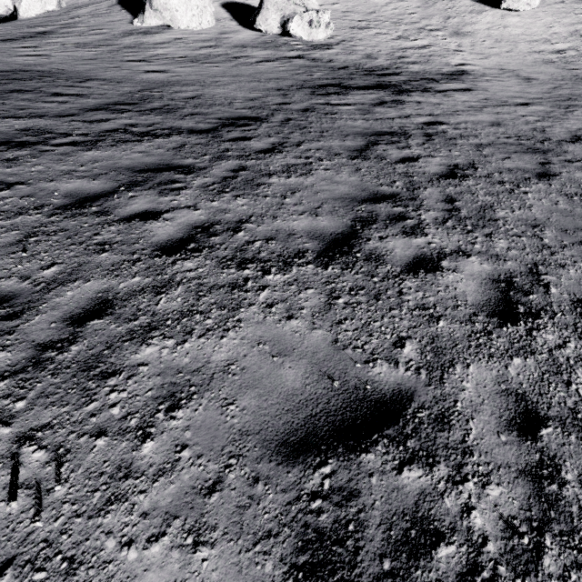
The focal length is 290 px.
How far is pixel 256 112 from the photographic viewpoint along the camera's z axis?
9.38m

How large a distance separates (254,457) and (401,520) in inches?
41.0

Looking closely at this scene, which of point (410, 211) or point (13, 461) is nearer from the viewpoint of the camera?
point (13, 461)

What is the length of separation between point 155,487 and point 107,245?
3095mm

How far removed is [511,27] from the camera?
25062 millimetres

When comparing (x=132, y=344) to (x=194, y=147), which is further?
(x=194, y=147)

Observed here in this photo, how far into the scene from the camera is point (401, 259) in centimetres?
394

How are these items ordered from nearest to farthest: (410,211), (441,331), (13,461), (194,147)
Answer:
(13,461) → (441,331) → (410,211) → (194,147)

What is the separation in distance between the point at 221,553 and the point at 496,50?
1300 inches

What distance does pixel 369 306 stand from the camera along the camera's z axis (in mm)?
3256

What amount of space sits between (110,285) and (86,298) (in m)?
0.26

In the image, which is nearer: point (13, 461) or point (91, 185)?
point (13, 461)

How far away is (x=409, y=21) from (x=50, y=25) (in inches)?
1140

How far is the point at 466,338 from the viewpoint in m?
3.00

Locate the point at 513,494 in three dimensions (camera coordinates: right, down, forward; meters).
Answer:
(1.54, 1.41, 2.01)

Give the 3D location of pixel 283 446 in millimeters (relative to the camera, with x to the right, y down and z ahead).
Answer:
(-57, 1153, 2164)

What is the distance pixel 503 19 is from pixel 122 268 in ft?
126

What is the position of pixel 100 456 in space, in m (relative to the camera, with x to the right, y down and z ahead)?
(-1.35, 1.17, 2.06)

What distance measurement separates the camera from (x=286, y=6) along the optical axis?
1958cm

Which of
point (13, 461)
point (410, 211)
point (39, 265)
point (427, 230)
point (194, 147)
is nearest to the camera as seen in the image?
point (13, 461)

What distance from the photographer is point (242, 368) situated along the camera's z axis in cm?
261

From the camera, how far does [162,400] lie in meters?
2.37

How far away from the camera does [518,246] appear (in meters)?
4.32
